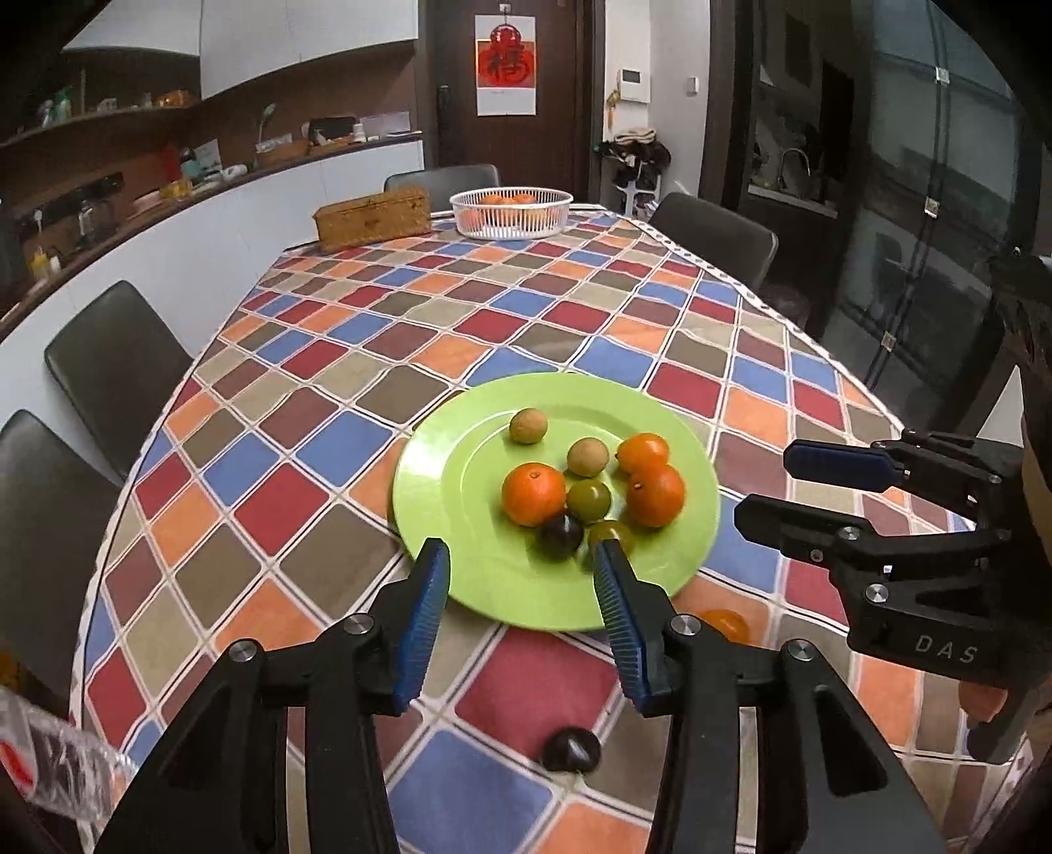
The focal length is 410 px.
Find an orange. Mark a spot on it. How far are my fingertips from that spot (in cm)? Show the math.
Where the fingertips would meet: at (520, 551), depth ≈ 13.1 cm
Orange: at (534, 487), depth ≈ 23.6 cm
Forward = object depth - fingertip depth = 23.6 - 13.1 = 10.5 cm
Right of the fingertips ≈ 0.8 cm
Down from the fingertips ≈ -1.0 cm
Distance = √(forward² + right² + down²) = √(10.5² + 0.8² + (-1.0)²) = 10.6 cm
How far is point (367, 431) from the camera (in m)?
0.32
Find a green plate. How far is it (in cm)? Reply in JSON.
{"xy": [454, 464], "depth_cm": 28.3}
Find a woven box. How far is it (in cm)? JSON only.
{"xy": [392, 215], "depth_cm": 72.5}
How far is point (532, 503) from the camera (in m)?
0.23
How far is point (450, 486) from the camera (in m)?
0.27
